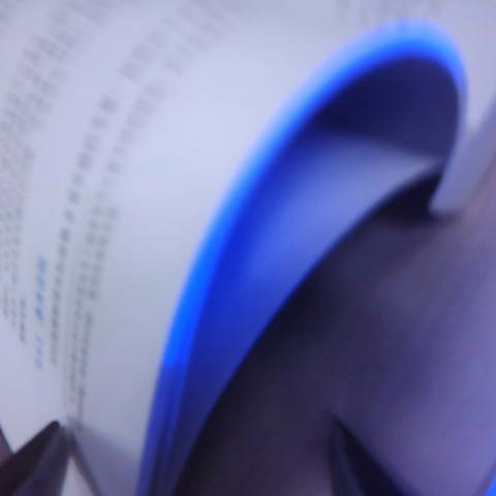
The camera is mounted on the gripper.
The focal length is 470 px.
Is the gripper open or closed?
It looks open.

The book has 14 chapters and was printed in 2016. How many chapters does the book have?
The book has 14 chapters.

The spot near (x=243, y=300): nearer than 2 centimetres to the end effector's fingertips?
no

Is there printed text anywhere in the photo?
Yes, there is.

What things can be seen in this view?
An open book or booklet with curling pages, a dull purplish surface, and dark gripper tips at the bottom edge.

